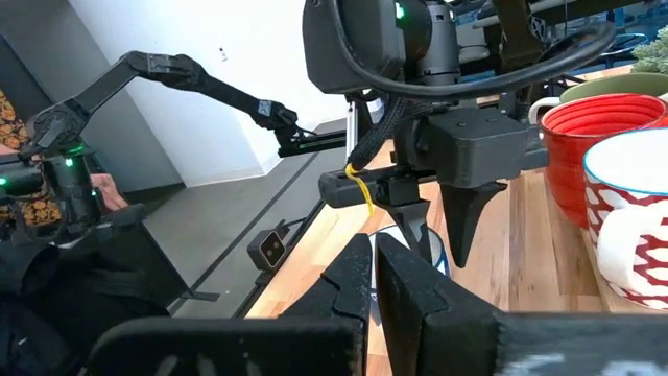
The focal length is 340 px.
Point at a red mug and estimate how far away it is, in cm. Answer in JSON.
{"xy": [595, 118], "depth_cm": 31.6}
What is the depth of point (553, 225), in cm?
40.1
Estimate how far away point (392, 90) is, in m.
0.171
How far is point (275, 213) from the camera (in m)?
2.662
